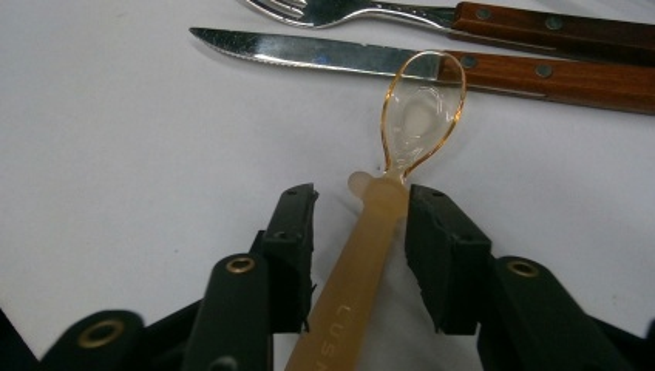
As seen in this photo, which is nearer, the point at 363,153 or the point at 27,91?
the point at 363,153

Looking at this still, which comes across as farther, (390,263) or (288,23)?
(288,23)

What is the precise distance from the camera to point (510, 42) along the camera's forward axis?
0.14m

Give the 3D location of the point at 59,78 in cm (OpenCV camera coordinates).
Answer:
(-11.9, -4.8, 14.9)

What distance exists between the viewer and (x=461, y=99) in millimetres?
128

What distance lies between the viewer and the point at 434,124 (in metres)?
0.13

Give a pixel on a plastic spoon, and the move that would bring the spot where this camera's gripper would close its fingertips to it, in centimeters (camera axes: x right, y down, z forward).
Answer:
(402, 155), offset (1.8, -1.7, 0.9)

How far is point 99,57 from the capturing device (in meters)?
0.15

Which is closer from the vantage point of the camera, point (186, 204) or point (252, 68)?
point (186, 204)

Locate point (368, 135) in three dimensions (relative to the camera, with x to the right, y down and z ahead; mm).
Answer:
(16, -19, 127)

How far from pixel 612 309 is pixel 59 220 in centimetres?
18.7

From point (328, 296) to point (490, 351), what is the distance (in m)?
0.04

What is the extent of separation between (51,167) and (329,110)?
4.43 inches

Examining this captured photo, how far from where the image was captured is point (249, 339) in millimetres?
50

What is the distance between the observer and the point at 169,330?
0.06m

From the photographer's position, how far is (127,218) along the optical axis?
12.2 centimetres

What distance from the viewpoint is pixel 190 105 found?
0.14m

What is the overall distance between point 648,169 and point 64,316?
20.3 cm
